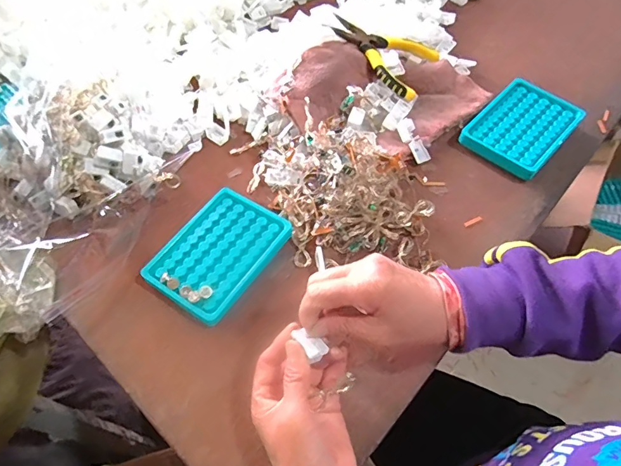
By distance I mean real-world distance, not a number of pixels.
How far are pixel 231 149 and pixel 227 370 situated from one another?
0.272m

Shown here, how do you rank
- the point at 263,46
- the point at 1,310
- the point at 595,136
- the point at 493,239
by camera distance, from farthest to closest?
the point at 263,46 > the point at 595,136 > the point at 493,239 > the point at 1,310

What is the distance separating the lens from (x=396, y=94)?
1.821ft

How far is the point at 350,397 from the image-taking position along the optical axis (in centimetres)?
36.3

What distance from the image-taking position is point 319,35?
0.565m

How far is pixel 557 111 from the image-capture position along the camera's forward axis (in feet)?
1.735

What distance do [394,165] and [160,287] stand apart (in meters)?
0.268

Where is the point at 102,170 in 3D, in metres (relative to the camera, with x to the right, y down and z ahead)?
(-0.231, -0.069, 0.472)

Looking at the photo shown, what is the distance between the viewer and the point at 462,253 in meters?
0.443

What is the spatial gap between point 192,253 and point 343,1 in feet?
1.702

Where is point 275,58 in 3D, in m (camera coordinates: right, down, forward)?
(-0.048, -0.242, 0.593)

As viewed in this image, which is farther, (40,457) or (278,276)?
(40,457)

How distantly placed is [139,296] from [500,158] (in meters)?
0.430

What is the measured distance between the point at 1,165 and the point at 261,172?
0.314 meters

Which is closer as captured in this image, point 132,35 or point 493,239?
point 493,239

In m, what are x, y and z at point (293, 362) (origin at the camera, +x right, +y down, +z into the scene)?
(-0.013, 0.097, 0.315)

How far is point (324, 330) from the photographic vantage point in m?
0.323

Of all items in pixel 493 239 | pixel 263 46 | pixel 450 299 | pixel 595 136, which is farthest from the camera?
pixel 263 46

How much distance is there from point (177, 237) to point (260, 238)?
9.0 centimetres

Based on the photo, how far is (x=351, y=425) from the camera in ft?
1.158

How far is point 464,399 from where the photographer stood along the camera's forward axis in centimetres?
57.2

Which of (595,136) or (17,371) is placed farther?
(595,136)

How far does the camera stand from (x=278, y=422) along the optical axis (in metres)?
0.296
